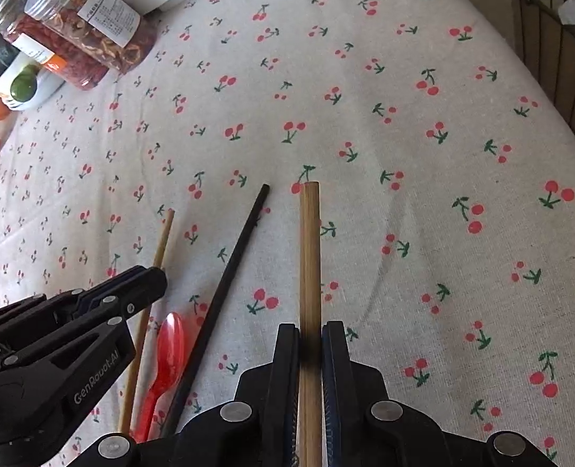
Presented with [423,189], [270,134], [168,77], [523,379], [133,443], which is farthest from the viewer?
[168,77]

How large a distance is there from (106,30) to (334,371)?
323 mm

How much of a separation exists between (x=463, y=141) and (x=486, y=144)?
0.038 ft

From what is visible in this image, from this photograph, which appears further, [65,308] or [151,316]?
[151,316]

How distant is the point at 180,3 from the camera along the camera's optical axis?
12.69 inches

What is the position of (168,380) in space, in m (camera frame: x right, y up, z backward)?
(-0.069, -0.084, -0.206)

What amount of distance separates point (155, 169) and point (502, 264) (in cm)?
22.7

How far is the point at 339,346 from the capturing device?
102 millimetres

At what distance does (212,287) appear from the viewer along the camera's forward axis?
8.51 inches

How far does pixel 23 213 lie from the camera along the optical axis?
0.35m

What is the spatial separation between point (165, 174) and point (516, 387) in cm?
24.2

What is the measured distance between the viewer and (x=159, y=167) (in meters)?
0.27

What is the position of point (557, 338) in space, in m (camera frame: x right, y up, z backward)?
(0.108, -0.043, -0.127)

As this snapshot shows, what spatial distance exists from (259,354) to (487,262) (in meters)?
0.12

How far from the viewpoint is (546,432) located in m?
0.12

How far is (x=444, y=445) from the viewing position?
0.210 ft

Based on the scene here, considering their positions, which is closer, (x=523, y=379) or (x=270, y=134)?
(x=523, y=379)

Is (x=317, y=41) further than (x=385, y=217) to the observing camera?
Yes

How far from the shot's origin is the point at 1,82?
13.07 inches

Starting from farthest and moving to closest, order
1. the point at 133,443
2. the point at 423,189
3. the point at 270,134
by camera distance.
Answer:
the point at 270,134 > the point at 423,189 > the point at 133,443

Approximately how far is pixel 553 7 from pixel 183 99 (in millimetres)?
339

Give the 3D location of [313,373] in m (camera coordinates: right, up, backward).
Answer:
(0.008, -0.042, -0.113)

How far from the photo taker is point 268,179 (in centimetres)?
21.9
